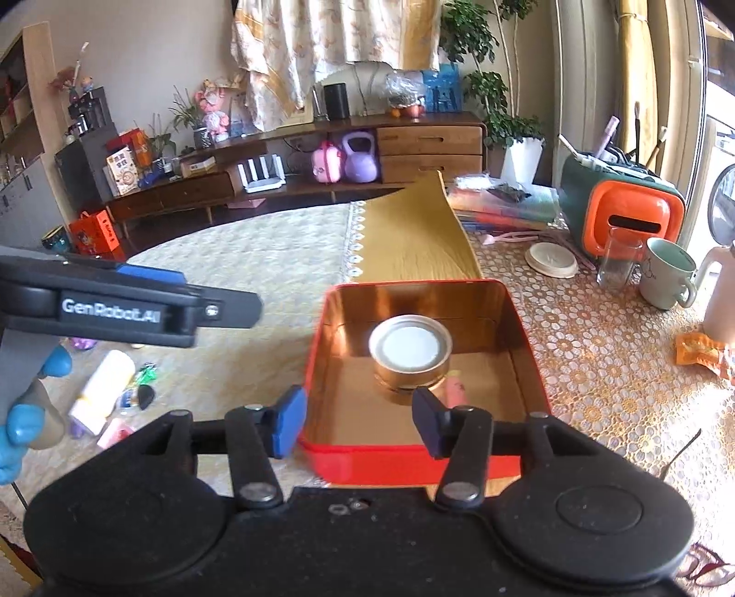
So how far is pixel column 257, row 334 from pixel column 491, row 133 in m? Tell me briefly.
That's roughly 1.483 meters.
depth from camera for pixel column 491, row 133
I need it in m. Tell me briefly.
The camera is 1.356 meters from pixel column 491, row 133.
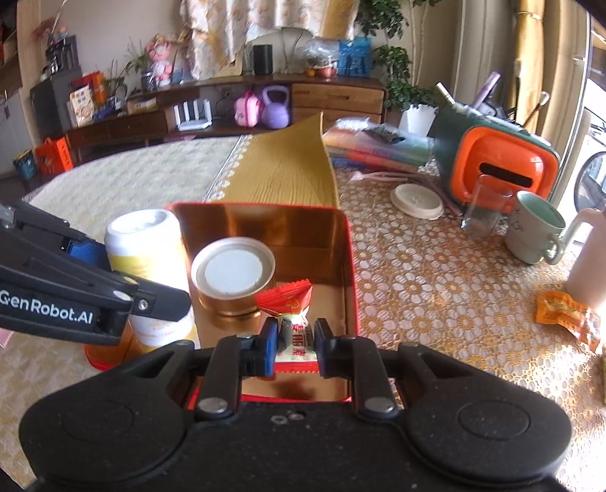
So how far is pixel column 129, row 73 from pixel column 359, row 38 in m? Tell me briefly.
That's roughly 1.748 meters.
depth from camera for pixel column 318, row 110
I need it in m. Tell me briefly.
The camera is 1.413 meters from pixel column 318, row 110.
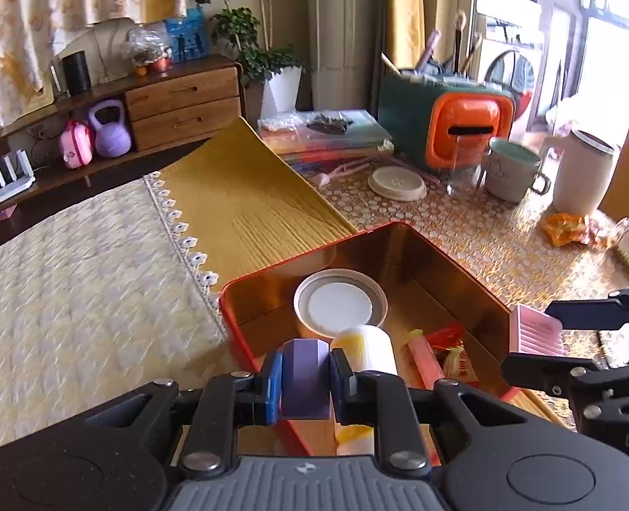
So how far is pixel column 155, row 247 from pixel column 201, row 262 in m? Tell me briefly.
That's roughly 0.070 meters.
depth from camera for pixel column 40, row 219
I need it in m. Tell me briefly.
The camera is 1.304 meters from pixel column 40, row 219.
